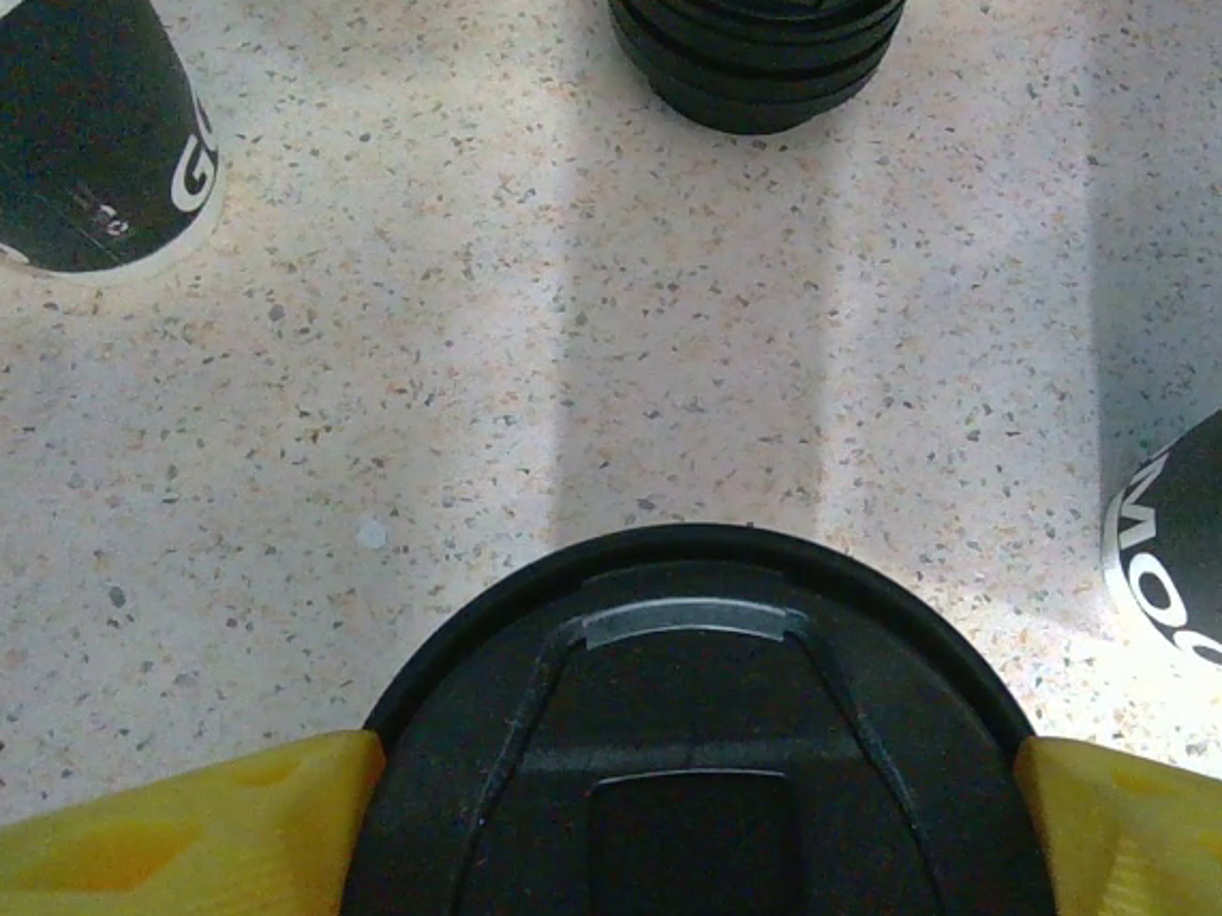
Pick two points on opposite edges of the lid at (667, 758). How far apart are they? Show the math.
True size: about 6.7 cm
Endpoints: (390, 758), (1013, 758)
Size in the image = 1013 - 390 = 623 px
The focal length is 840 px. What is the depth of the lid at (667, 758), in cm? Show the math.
Depth = focal length * true size / size in the image = 840 * 6.7 / 623 = 9.0 cm
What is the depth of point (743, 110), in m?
0.244
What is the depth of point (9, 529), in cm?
21.1
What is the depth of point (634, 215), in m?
0.253
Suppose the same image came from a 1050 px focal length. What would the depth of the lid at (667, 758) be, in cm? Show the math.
Depth = focal length * true size / size in the image = 1050 * 6.7 / 623 = 11.3 cm
